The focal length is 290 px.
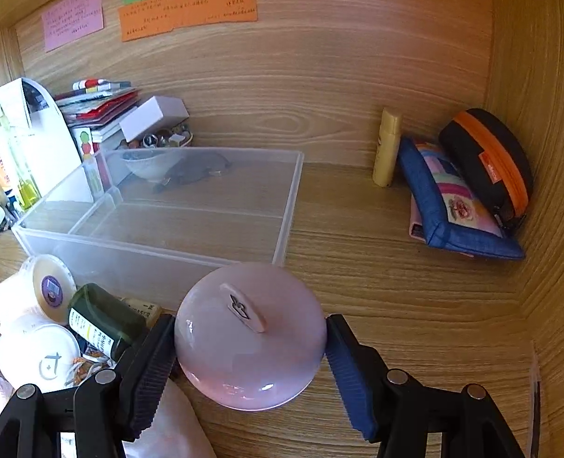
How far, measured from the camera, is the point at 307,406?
16.2cm

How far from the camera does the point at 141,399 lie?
2.45 inches

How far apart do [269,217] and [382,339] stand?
0.572 ft

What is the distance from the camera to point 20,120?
0.23 m

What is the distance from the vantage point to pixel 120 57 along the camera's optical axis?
0.34 meters

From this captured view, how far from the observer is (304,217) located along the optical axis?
0.32 metres

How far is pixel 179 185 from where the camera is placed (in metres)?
0.32

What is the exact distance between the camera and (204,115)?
390 millimetres

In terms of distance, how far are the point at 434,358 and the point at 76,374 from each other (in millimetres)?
269

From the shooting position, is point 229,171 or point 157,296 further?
point 229,171

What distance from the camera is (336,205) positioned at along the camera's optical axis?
0.34m

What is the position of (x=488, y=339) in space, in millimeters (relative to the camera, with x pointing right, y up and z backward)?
(186, -91, -192)

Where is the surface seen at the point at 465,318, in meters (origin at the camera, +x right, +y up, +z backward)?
(0.167, -0.075, -0.211)

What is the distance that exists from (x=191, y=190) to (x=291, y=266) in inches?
5.98

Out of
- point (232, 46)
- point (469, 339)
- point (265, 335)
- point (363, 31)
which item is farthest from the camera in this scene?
point (232, 46)

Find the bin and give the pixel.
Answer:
[286,205]

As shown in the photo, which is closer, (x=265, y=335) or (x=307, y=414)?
(x=265, y=335)

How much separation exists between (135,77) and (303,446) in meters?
0.49
